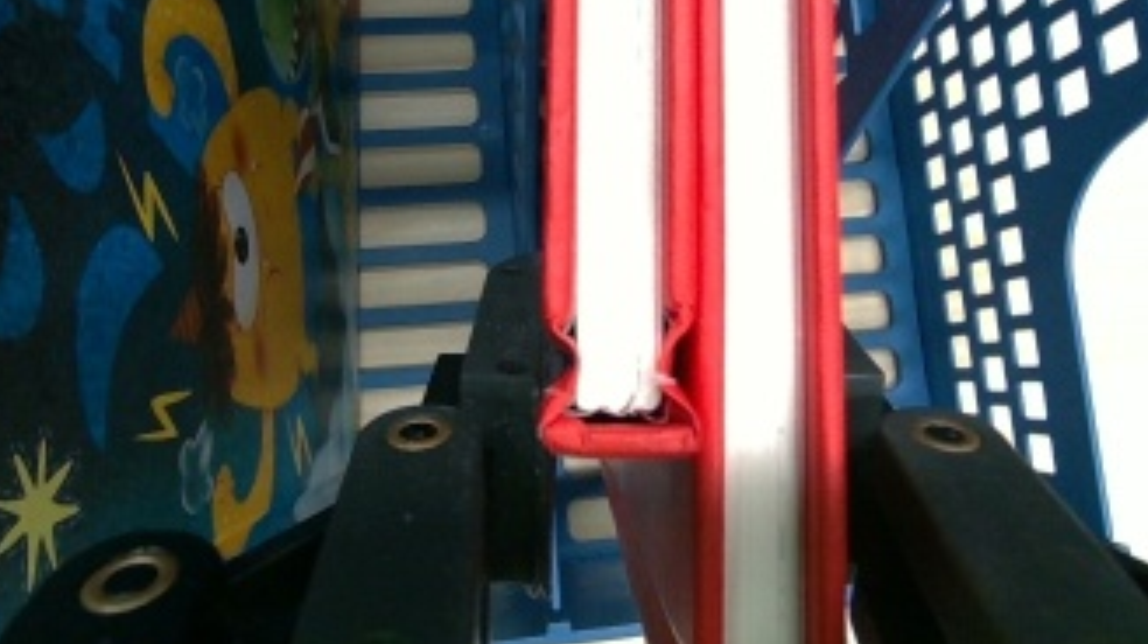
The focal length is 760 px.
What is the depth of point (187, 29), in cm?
14.7
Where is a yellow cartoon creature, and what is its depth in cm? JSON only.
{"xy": [239, 323], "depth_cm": 17.0}
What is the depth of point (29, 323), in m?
0.098
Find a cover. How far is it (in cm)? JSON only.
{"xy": [96, 155], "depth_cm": 11.4}
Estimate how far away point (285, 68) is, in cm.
20.7
